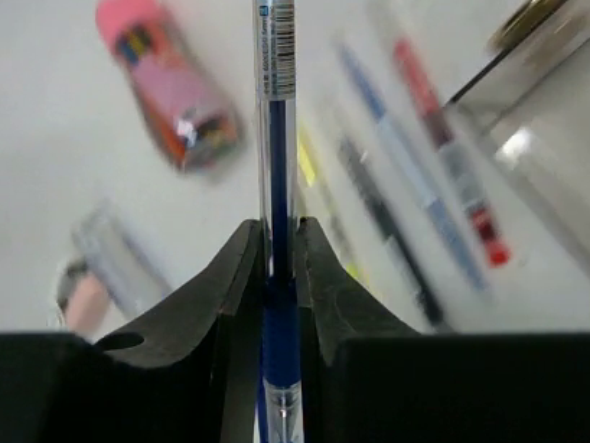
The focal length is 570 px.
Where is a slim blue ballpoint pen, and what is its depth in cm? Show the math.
Position in the image: (401, 152)
Edges: (338, 48), (485, 289)
Size in the image = √((485 − 338)² + (289 − 48)²) = 282 px
Actual size ≈ 13.9 cm
Depth = focal length × actual size ÷ size in the image = 570 × 13.9 ÷ 282 = 28.1 cm
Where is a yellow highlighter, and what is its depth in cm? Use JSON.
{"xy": [315, 188], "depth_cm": 31.0}
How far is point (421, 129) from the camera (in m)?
0.272
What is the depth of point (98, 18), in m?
0.354
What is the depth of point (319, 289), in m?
0.095
